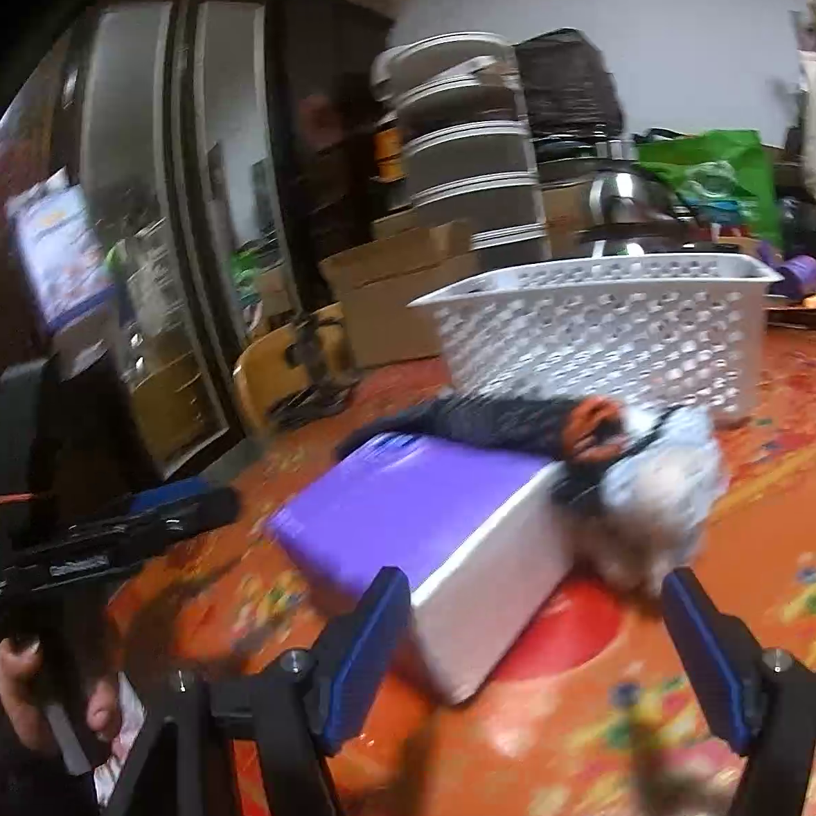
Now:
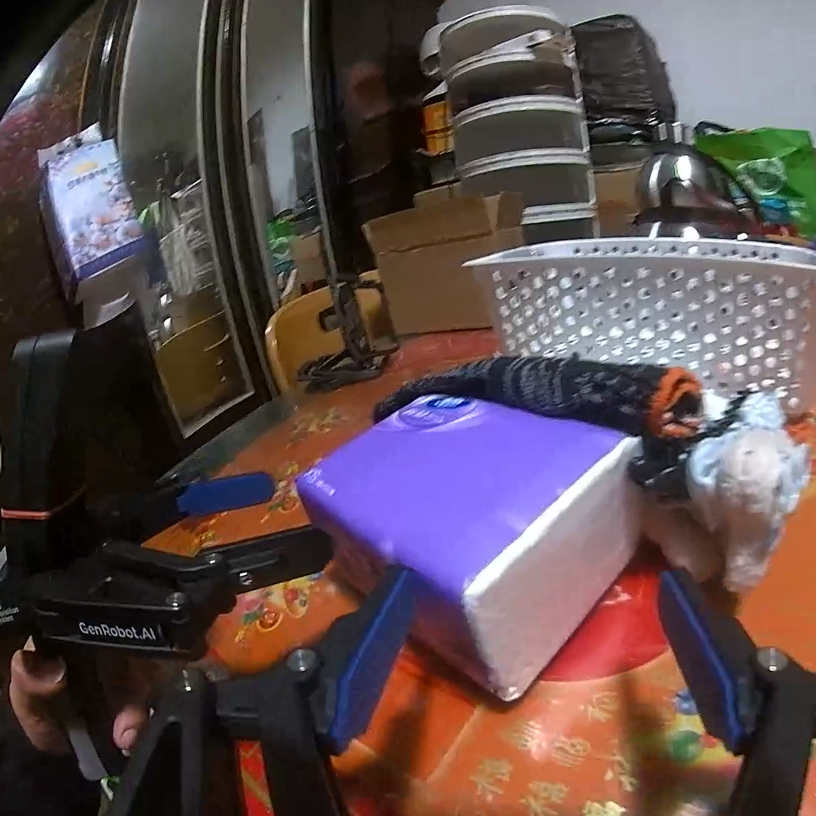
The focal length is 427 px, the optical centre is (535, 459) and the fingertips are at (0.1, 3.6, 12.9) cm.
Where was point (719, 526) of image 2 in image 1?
[637, 539]
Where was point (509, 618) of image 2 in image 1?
[451, 627]
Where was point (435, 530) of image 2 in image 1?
[385, 554]
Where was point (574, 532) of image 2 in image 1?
[504, 550]
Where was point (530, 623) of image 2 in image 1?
[472, 632]
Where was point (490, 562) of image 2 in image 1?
[423, 581]
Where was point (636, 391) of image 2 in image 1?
[557, 421]
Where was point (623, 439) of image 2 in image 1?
[547, 464]
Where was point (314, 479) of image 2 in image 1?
[287, 517]
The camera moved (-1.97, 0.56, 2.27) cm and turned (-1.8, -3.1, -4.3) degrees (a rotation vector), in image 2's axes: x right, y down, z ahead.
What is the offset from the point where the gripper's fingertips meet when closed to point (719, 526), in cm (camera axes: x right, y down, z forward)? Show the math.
Same point in image 1: (637, 539)
Lens distortion: too large to triangulate
Estimated depth ≈ 14.5 cm
Right of the camera ≈ 6.8 cm
Down from the camera ≈ 2.5 cm
From the fingertips = (right, down, depth) - fingertips = (6.8, 2.5, 14.5) - (0.1, 3.6, 12.9) = (6.7, -1.1, 1.6) cm
Between the fingers? no
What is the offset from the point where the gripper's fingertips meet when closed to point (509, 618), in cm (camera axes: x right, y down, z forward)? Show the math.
Same point in image 1: (451, 627)
Lens distortion: too large to triangulate
Estimated depth ≈ 11.9 cm
Right of the camera ≈ -0.8 cm
Down from the camera ≈ 4.6 cm
From the fingertips = (right, down, depth) - fingertips = (-0.8, 4.6, 11.9) - (0.1, 3.6, 12.9) = (-0.9, 1.0, -1.0) cm
Between the fingers? yes
